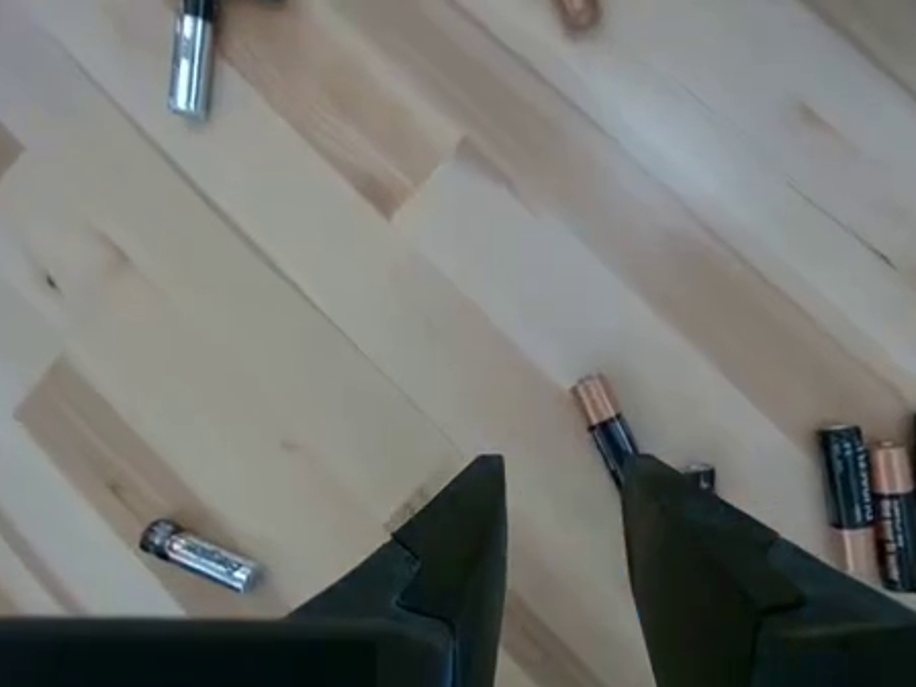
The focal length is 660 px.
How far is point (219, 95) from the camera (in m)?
0.27
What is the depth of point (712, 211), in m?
0.23
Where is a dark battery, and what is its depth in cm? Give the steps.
Location: (890, 461)
Edges: (890, 441), (905, 592)
Apparent span = sqrt((905 - 890)^2 + (592 - 441)^2) = 152 px
Actual span ≈ 5.0 cm
Depth = focal length * actual span / apparent span = 660 * 5.0 / 152 = 21.7 cm
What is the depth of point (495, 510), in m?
0.09
